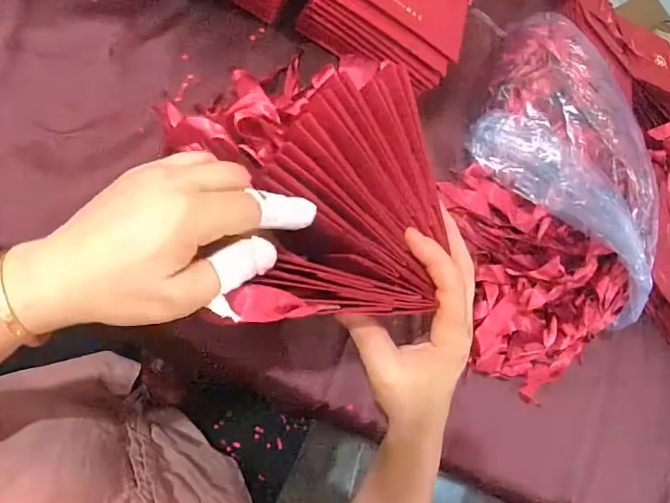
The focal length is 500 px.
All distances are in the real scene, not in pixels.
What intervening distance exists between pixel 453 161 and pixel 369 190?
0.895 feet

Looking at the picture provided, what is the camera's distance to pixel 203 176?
0.786 ft

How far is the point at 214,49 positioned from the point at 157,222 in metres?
0.262

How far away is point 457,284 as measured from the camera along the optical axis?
0.310 meters

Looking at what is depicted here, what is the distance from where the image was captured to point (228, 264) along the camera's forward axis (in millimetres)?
242

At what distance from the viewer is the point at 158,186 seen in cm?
22.1

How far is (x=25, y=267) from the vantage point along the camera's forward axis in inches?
8.14

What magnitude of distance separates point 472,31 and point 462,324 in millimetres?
445

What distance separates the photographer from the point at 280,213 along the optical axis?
258mm

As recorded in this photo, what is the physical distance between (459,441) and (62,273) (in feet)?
1.467

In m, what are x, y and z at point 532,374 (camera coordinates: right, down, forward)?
(0.241, 0.131, 0.546)

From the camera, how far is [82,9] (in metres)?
0.361

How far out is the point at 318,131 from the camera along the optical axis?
11.68 inches

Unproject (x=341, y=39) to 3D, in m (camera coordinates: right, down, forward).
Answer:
(0.018, -0.199, 0.447)

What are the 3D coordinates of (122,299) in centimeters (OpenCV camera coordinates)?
(-9.9, 2.2, 21.9)

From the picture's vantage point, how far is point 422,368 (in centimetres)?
31.4
